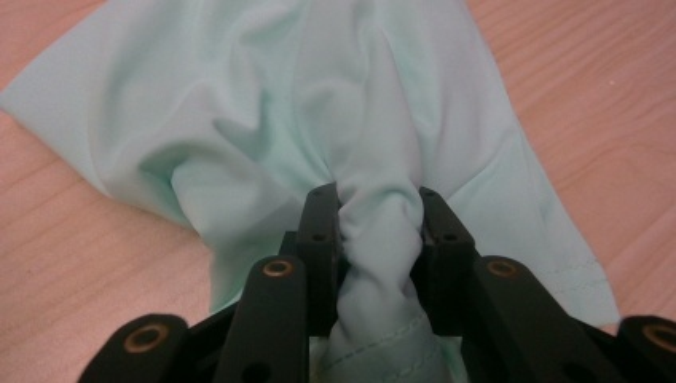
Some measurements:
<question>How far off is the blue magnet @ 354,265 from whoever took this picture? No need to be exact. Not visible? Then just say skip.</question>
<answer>skip</answer>
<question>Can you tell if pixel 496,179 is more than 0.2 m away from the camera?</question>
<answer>No</answer>
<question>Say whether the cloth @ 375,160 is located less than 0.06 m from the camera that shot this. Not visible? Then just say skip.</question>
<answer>No</answer>
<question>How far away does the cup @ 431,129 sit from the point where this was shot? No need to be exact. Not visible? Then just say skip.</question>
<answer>skip</answer>
